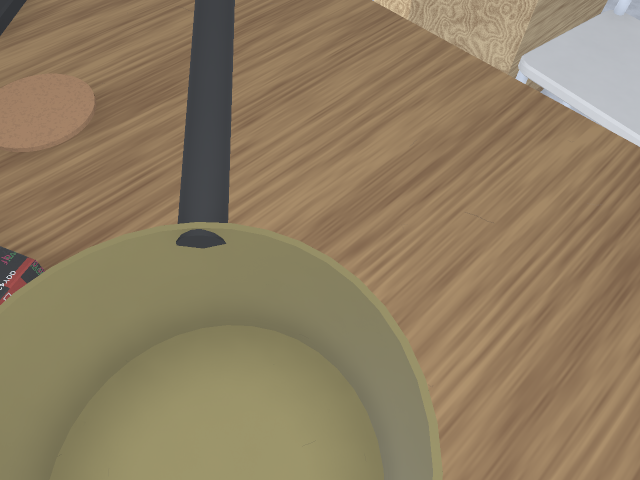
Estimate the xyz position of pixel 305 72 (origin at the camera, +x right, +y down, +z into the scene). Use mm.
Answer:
(-13, -145, 409)

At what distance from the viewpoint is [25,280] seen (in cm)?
25.2

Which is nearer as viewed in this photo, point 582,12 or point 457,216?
point 457,216

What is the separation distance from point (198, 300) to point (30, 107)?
0.247m

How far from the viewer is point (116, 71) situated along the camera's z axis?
40.4cm

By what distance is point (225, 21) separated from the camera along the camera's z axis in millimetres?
249

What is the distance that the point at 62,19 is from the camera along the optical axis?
0.446 m

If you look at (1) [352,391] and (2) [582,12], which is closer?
(1) [352,391]

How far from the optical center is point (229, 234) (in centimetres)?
19.9

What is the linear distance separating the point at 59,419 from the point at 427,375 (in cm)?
18.7

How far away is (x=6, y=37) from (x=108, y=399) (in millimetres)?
366

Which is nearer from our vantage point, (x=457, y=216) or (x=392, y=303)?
(x=392, y=303)

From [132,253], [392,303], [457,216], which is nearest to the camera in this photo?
[132,253]

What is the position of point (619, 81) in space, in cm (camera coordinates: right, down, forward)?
(71.2, -37.7, 112.4)

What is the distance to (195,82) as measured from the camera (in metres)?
0.230

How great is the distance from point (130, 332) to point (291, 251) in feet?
0.340

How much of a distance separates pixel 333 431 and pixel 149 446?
3.58 inches

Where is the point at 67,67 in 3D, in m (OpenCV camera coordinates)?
(-0.216, -0.148, 0.405)

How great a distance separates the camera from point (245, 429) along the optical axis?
238 mm

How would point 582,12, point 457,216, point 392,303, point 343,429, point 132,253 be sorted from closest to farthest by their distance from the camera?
1. point 132,253
2. point 343,429
3. point 392,303
4. point 457,216
5. point 582,12

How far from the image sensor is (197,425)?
0.239m

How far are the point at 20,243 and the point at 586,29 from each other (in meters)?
1.414

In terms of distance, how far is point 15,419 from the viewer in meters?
0.196
